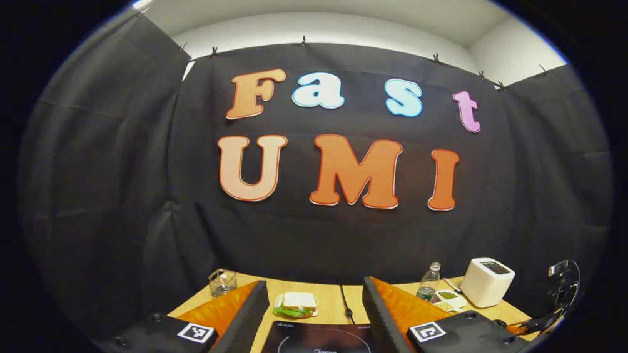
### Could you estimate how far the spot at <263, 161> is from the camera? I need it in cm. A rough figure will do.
~77 centimetres

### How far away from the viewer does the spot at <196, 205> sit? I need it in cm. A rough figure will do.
~80 centimetres

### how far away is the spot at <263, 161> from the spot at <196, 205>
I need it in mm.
~399 millimetres

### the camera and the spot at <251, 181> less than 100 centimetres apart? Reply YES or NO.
YES

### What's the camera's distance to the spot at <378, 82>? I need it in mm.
~738 millimetres

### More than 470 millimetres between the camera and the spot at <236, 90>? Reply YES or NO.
YES

